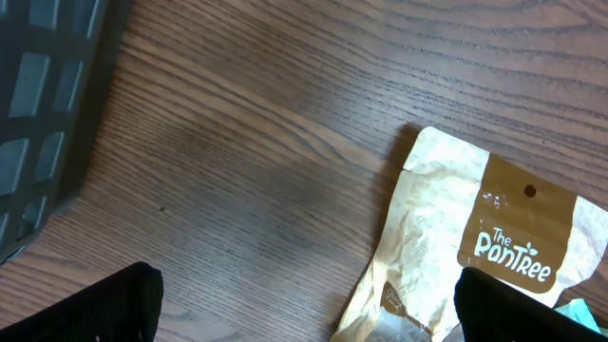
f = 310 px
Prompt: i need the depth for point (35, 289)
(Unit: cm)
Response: approx. 23.1 cm

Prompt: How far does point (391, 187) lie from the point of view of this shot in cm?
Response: approx. 20.5 cm

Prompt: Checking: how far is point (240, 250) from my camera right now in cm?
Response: approx. 21.7 cm

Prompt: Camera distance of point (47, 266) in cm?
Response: approx. 22.6 cm

